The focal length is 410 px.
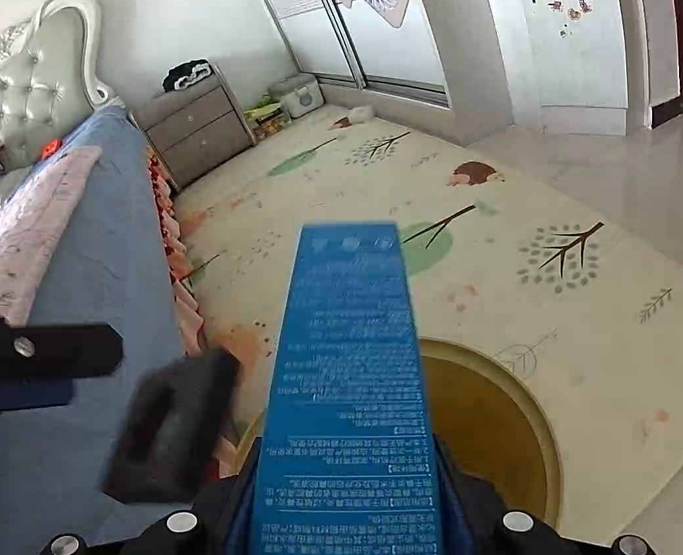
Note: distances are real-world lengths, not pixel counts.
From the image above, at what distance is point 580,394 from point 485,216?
1.579 feet

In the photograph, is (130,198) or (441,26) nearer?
(130,198)

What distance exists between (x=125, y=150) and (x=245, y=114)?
903 millimetres

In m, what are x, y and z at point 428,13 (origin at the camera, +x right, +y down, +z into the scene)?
(0.228, -0.733, 0.921)

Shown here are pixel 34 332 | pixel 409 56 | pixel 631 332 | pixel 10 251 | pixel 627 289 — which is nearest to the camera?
pixel 34 332

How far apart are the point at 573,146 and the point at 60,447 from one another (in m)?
1.28

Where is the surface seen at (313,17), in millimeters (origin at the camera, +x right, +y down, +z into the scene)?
(-122, -1144, 1503)

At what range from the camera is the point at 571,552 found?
6.0 centimetres

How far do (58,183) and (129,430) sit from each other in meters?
0.55

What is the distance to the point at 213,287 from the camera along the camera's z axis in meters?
1.04

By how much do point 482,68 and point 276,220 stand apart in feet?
2.56

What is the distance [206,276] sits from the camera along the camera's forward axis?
3.583 feet

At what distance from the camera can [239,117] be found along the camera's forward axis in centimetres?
170.2

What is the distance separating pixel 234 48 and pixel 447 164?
1434mm

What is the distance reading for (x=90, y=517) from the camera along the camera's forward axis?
19.1 cm

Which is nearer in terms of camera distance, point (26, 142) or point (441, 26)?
point (441, 26)

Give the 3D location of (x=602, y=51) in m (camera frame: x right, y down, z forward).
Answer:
(0.706, -0.671, 0.829)

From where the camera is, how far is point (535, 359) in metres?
0.59

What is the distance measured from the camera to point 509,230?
827 mm

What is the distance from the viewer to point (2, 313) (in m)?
0.24

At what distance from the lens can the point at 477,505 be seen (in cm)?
7.8

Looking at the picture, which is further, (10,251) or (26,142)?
(26,142)

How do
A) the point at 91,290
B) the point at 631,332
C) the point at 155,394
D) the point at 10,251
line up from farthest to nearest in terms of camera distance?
the point at 631,332, the point at 91,290, the point at 10,251, the point at 155,394
